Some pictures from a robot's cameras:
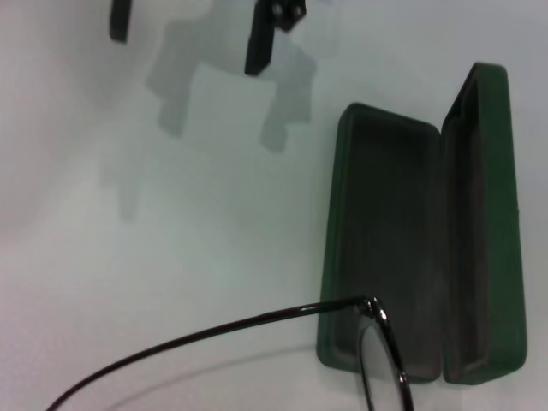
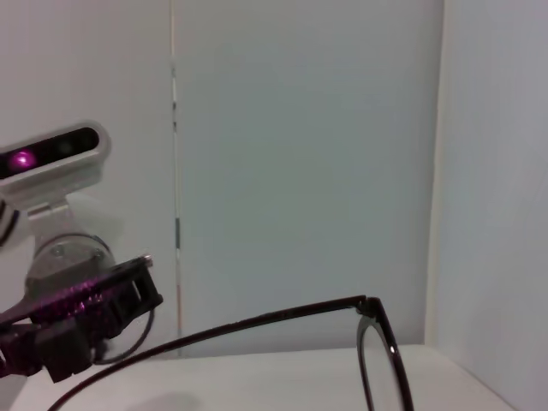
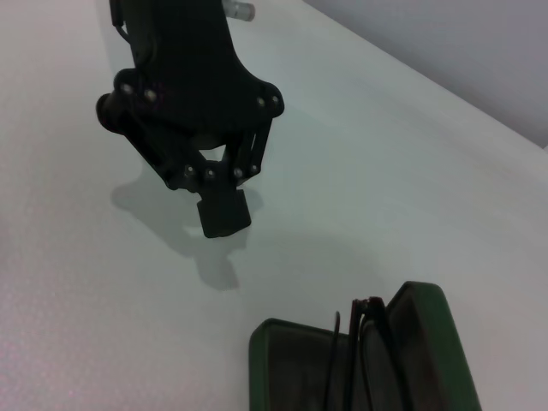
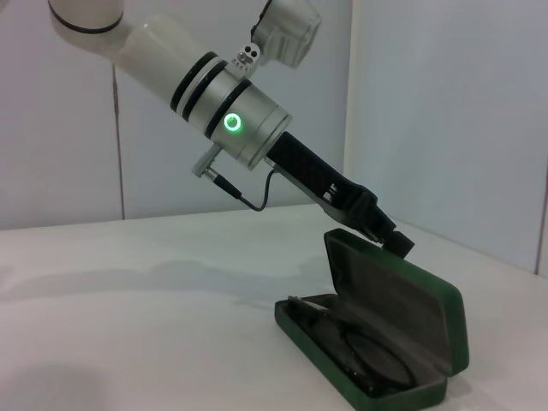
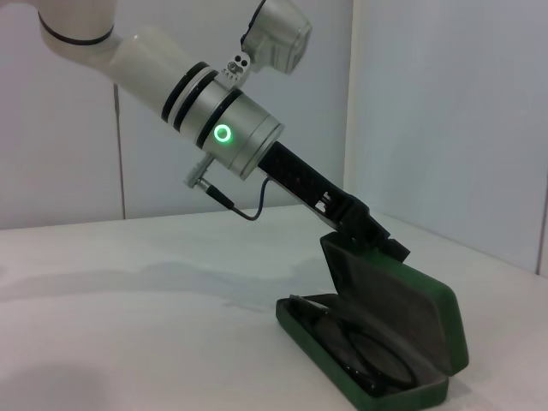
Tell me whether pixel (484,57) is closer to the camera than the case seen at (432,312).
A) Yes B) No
B
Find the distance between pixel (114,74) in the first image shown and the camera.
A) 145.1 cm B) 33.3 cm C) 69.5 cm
B
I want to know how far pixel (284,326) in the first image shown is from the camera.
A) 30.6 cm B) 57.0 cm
A
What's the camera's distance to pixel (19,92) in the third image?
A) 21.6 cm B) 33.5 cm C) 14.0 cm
B
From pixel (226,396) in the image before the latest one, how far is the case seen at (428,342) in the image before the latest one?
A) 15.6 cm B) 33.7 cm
A
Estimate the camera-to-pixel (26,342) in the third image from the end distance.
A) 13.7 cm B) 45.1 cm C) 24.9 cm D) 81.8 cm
C
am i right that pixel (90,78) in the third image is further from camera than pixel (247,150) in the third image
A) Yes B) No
A
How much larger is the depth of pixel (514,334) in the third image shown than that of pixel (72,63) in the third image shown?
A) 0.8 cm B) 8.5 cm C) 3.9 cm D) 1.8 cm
B
